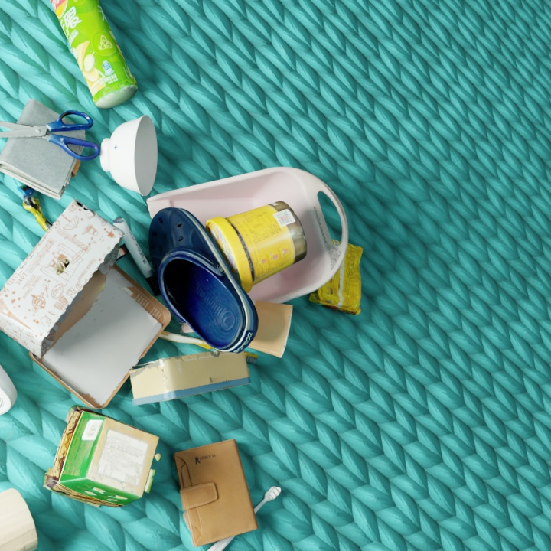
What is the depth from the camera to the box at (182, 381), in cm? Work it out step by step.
Edges: (130, 385), (247, 363)
True span across the line of sight ≈ 16.4 cm
Span in the image = √((247 − 130)² + (385 − 363)²) = 119 px
Focal length ≈ 700 px
Distance = focal length × true span ÷ span in the image = 700 × 16.4 ÷ 119 = 96.5 cm
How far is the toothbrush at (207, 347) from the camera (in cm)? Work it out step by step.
Edges: (161, 333), (257, 358)
True span across the line of sight ≈ 15.1 cm
Span in the image = √((257 − 161)² + (358 − 333)²) = 99 px
Distance = focal length × true span ÷ span in the image = 700 × 15.1 ÷ 99 = 106.8 cm
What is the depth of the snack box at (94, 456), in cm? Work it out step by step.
Edges: (57, 448), (152, 484)
True span across the line of sight ≈ 13.1 cm
Span in the image = √((152 − 57)² + (484 − 448)²) = 102 px
Distance = focal length × true span ÷ span in the image = 700 × 13.1 ÷ 102 = 89.9 cm
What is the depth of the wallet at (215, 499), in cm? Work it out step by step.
Edges: (202, 445), (225, 538)
True span across the line of sight ≈ 13.5 cm
Span in the image = √((225 − 202)² + (538 − 445)²) = 96 px
Distance = focal length × true span ÷ span in the image = 700 × 13.5 ÷ 96 = 98.4 cm
